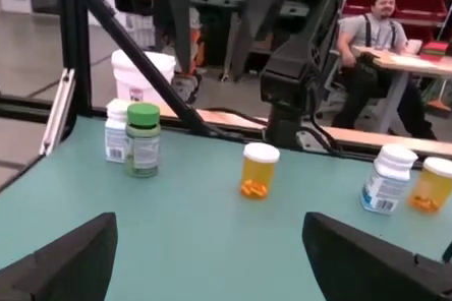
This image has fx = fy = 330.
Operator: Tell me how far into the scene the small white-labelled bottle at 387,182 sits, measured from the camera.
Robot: 41.3 centimeters
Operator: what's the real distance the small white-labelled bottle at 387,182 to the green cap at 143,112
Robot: 32.3 centimeters
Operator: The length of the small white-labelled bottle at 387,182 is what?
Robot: 9.0 centimeters
